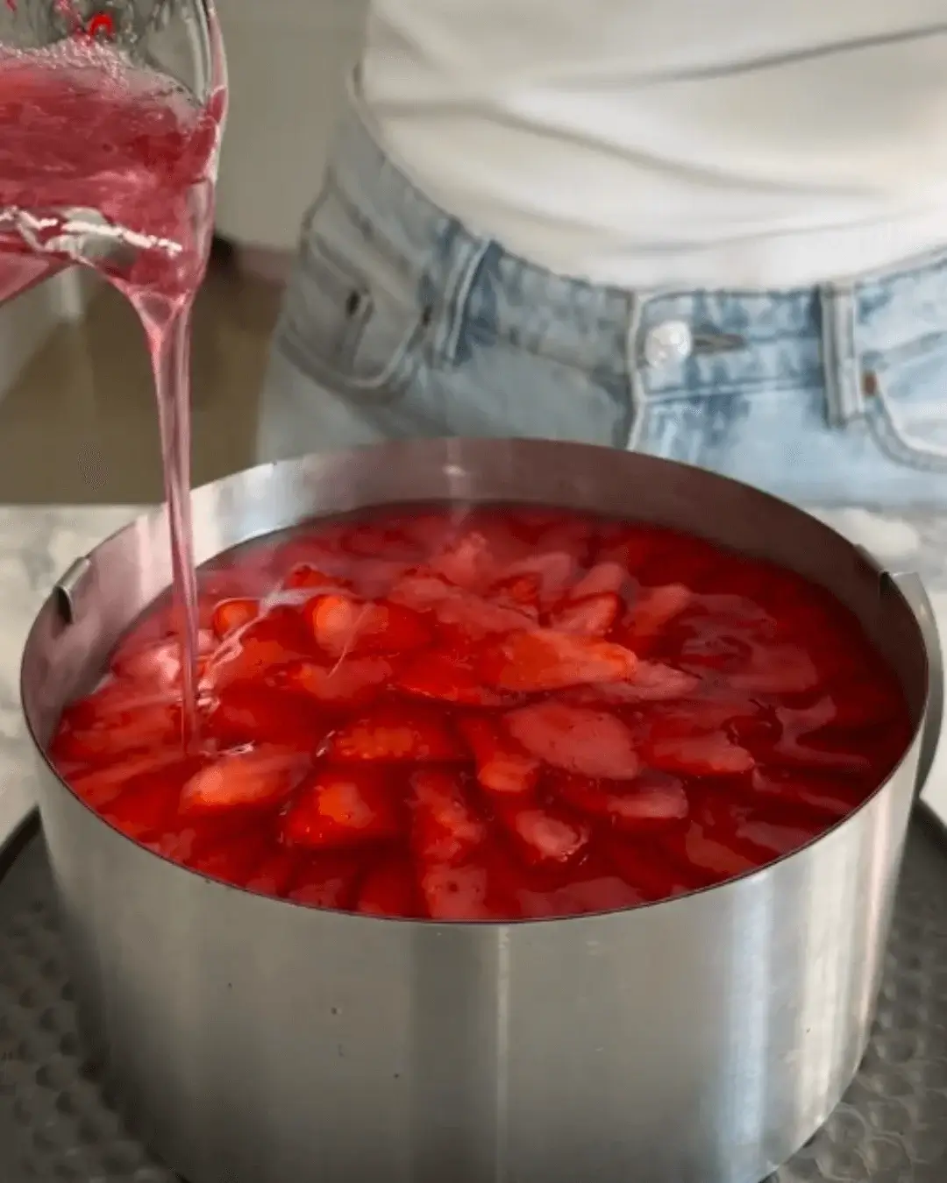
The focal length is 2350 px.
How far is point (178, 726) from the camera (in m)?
0.594
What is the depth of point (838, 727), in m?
0.599
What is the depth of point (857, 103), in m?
0.716
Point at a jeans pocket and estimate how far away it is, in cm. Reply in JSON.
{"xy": [349, 308], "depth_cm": 78.8}
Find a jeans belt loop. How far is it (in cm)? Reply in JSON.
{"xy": [841, 355], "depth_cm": 73.0}
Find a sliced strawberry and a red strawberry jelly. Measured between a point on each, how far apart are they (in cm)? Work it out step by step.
Sliced strawberry: at (553, 662), depth: about 60.3 cm
Red strawberry jelly: at (490, 719), depth: about 58.6 cm
Gap in the image plane: about 2.1 cm
Depth gap = 60.3 - 58.6 = 1.7 cm
Total distance = sqrt(gap in the image plane^2 + depth gap^2) = sqrt(2.1^2 + 1.7^2) = 2.7 cm
